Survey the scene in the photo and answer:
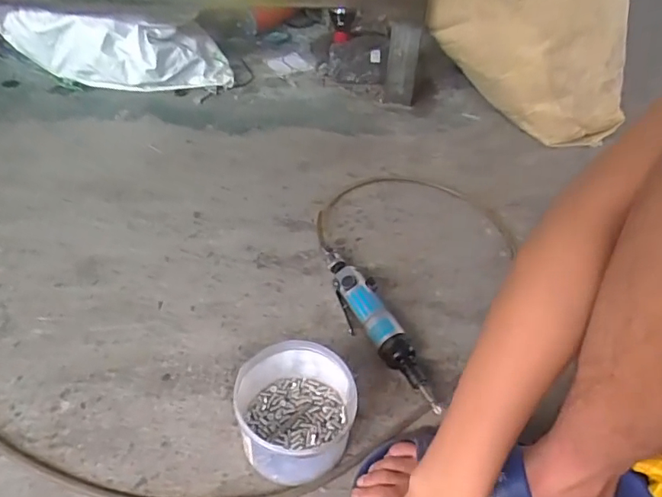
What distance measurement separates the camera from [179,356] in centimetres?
60.4

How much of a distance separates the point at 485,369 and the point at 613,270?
12.4 centimetres

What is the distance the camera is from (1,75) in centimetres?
108.3

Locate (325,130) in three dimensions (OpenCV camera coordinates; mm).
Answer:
(-11, -227, 977)

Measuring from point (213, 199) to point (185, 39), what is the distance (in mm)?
427

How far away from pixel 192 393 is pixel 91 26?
0.771m

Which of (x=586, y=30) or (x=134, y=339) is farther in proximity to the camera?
(x=586, y=30)

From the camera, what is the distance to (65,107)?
99.7 cm

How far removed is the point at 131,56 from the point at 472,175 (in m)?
0.684

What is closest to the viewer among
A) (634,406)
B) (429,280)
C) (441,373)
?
(634,406)

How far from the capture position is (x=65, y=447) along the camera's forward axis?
0.523m

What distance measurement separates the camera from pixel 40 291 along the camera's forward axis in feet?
2.194

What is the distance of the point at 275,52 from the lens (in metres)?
1.219

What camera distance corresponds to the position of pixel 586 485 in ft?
1.301

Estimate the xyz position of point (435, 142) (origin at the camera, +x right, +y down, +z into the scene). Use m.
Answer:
(0.199, -0.202, 0.970)

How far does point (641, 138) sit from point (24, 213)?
0.809 meters

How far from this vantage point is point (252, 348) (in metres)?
0.617

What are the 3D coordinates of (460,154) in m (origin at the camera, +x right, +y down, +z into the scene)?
(0.239, -0.174, 0.939)

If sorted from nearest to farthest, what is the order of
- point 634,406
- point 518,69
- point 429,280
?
point 634,406 → point 429,280 → point 518,69

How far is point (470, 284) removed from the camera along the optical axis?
70.8 centimetres

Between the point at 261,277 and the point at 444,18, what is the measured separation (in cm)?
61.0

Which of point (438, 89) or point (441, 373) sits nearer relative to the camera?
point (441, 373)

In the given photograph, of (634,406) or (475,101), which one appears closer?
(634,406)
